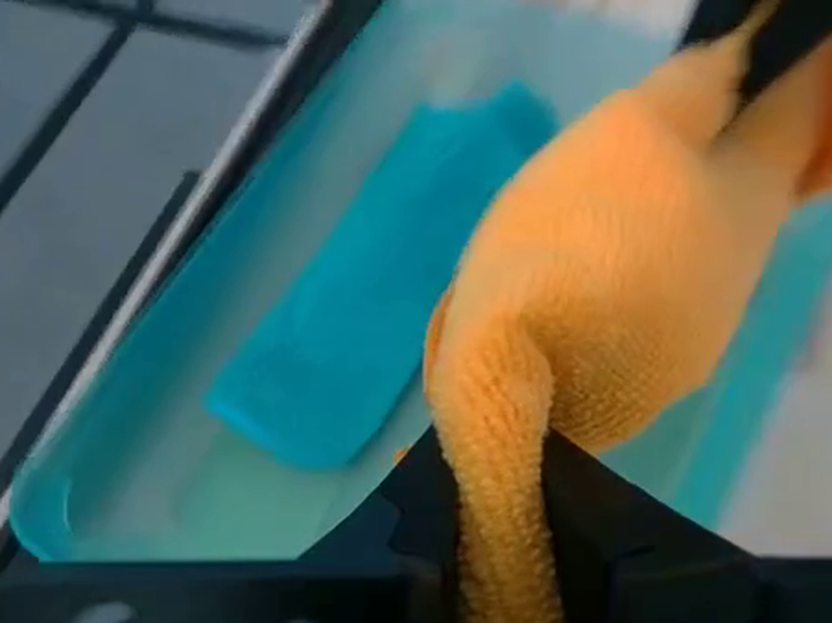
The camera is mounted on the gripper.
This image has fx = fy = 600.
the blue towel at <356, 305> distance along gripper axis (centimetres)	13
